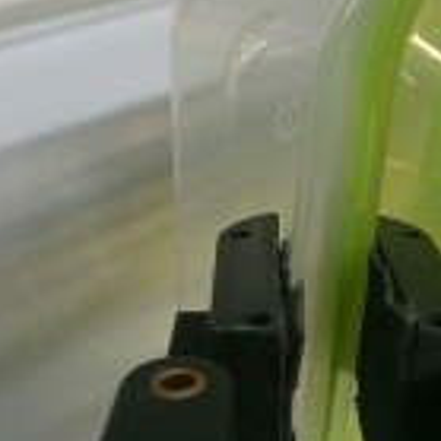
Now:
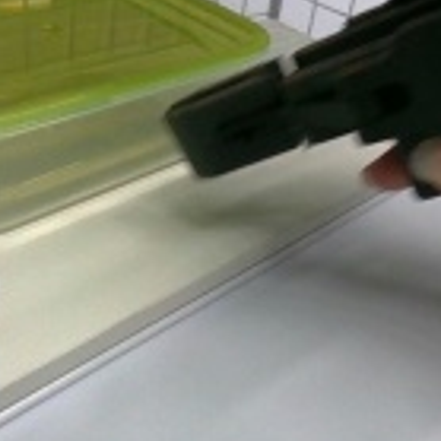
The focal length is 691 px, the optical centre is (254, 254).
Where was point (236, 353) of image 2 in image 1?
[156, 69]
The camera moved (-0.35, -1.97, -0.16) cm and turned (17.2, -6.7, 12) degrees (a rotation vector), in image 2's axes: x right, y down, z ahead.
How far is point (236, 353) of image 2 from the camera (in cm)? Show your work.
In image 1: (156, 69)
Lens distortion: small
With the camera's turn undone = (156, 69) rotated by (-17.2, 6.7, -12) degrees = (226, 295)
Parallax in y = 295 - 353 = -58 px
Pixels from centre = 295 - 254 = 41 px
Depth = (focal length * move down - pixels from centre * move ahead) / parallax = (691 * (-1.97) - 41 * (-0.16)) / (-58) = (-1361.27 - (-6.56)) / (-58) = -1354.71 / (-58) = 23.4 cm
